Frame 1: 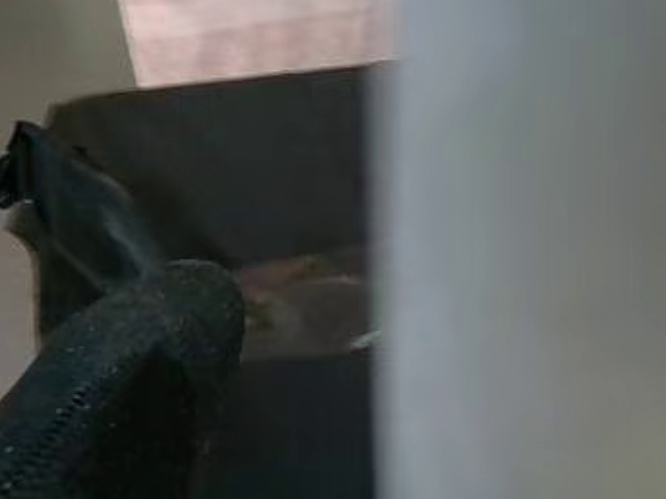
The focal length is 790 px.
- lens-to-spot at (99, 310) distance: 8.4 cm
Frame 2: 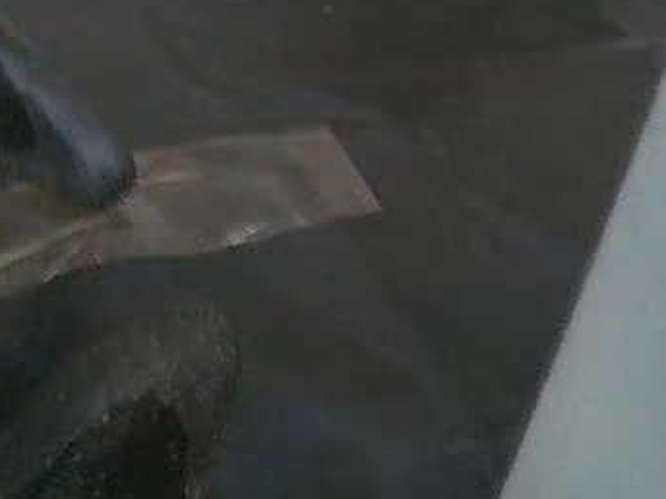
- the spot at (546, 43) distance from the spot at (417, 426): 23.2 cm
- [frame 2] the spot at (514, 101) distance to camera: 31.2 cm
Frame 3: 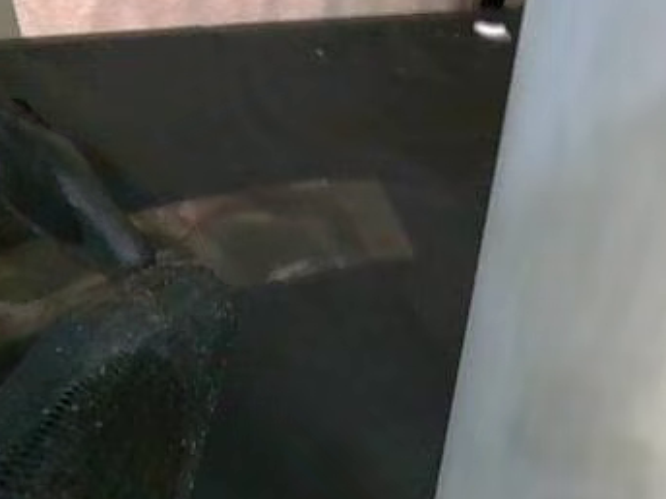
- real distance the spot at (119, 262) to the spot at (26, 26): 67.2 cm
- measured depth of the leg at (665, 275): 5.2 cm
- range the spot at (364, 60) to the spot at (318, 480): 28.7 cm
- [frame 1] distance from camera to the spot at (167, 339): 7.8 cm
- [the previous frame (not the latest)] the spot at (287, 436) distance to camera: 18.0 cm
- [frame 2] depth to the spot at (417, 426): 18.7 cm
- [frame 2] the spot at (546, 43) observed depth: 35.6 cm
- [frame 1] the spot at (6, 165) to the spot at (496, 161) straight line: 18.9 cm
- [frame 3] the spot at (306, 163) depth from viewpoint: 35.9 cm
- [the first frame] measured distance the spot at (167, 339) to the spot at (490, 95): 4.3 cm
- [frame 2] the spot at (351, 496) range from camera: 17.1 cm
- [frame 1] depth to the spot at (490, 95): 5.0 cm
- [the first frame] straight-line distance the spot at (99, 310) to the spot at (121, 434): 1.8 cm
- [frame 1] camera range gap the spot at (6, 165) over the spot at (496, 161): 16.2 cm
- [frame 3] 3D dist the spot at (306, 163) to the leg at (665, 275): 31.2 cm
